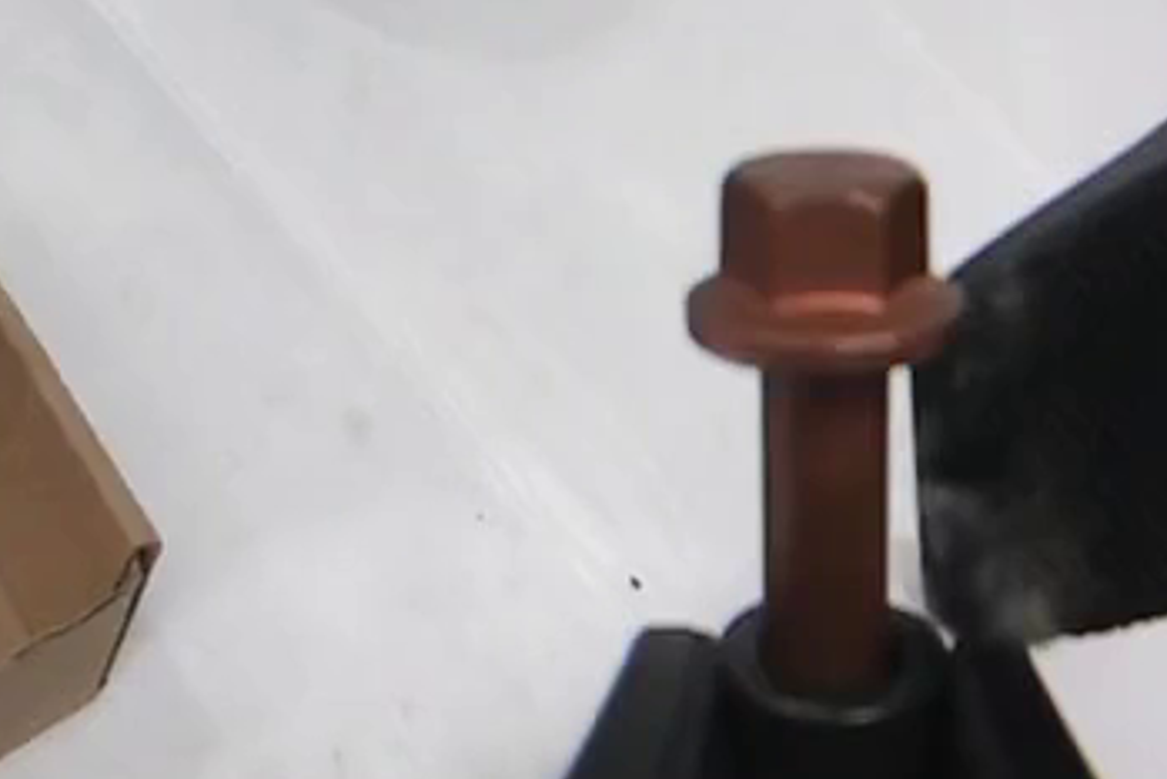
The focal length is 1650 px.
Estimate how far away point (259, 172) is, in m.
0.412
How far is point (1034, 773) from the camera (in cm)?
9.7
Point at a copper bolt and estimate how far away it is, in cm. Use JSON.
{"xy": [827, 302], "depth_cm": 9.0}
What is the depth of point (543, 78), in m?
0.497
